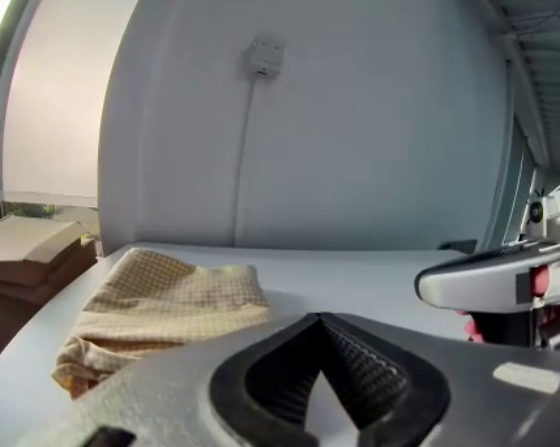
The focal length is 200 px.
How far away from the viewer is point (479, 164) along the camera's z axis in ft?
2.769

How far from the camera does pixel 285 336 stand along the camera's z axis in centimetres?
8.1

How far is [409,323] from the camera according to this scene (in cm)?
25.4

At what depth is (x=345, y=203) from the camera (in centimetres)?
61.6

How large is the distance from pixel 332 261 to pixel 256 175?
11.99 inches

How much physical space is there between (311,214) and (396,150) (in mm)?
407

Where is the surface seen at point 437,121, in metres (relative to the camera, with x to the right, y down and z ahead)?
(0.684, -0.460, 0.641)

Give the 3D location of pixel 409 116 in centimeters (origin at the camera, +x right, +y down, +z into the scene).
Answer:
(48.0, -41.5, 59.3)

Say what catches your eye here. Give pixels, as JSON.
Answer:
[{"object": "tan pants", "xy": [159, 304]}]

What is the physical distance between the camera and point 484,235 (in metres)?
1.139

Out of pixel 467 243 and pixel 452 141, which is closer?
pixel 452 141

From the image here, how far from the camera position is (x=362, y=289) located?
0.358 meters

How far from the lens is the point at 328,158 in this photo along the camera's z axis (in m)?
0.561

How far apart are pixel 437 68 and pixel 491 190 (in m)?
1.137

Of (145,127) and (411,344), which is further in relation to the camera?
(145,127)

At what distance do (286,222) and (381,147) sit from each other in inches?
16.55

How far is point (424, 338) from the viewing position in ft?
0.190
